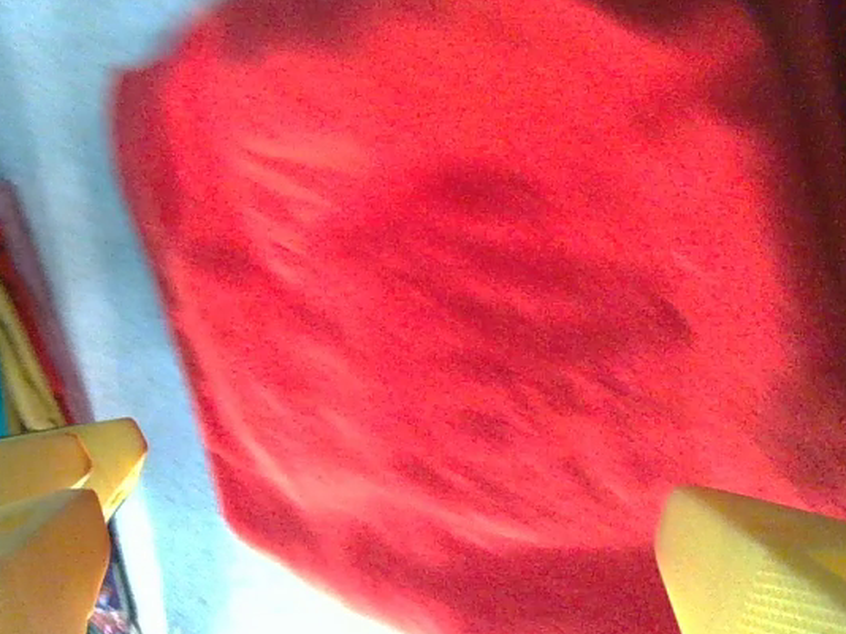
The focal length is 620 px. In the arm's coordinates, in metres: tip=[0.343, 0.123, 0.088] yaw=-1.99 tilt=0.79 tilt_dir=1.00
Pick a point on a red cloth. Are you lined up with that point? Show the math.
Red cloth: at (501, 213)
Where the gripper would land if it went straight down: (610, 358)
Error right in the picture ~ -0.030 m
Error up in the picture ~ 0.030 m
Picture right, in the arm's axes = (cos(yaw), sin(yaw)) = (cos(-1.99), sin(-1.99)) = (-0.407, -0.913)
Picture up, in the arm's axes = (-sin(yaw), cos(yaw)) = (0.913, -0.407)
Move = error right * picture right + error up * picture up = -0.030 * (-0.407, -0.913) + 0.030 * (0.913, -0.407) = (0.040, 0.015) m
Target = tip + move = (0.343, 0.123) + (0.040, 0.015) = (0.383, 0.138) m
Distance to move = sqrt(0.040**2 + 0.015**2) = 0.043 m
Lined up (within 0.02 m)? 0.043 >= 0.02, so no
